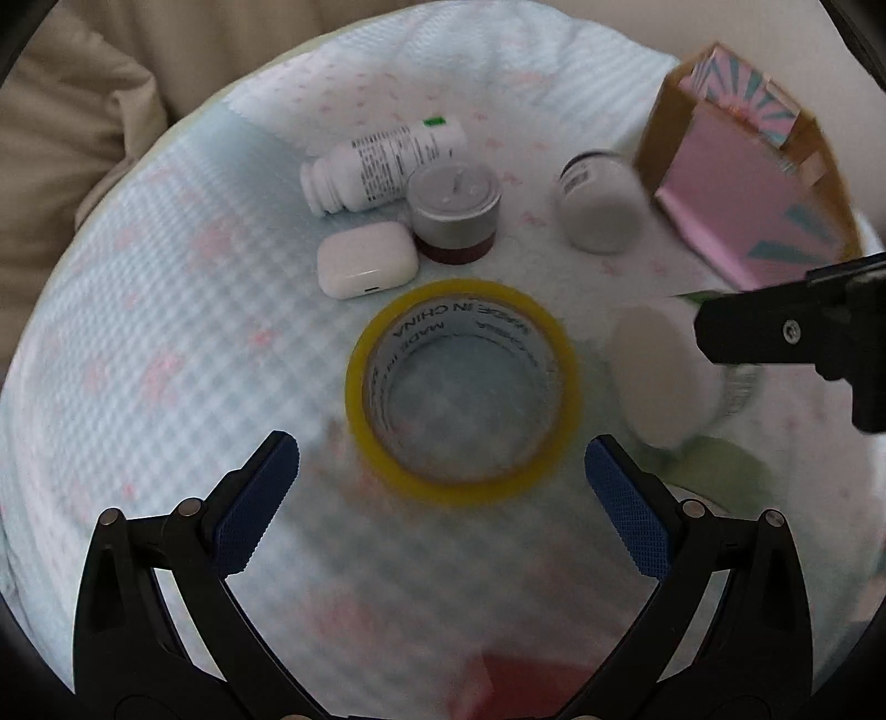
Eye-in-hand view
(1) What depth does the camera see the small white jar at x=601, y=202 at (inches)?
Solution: Depth: 6.5 in.
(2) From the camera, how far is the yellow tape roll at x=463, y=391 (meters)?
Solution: Approximately 0.165 m.
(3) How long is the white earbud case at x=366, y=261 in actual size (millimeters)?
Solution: That's around 58 mm.
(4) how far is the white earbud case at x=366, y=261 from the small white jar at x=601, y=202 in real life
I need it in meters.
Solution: Roughly 0.136 m in a straight line.
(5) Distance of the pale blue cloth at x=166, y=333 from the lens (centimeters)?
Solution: Close to 18.4 cm.
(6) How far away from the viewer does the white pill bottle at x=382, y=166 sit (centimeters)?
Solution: The white pill bottle at x=382, y=166 sits about 18.1 cm away.
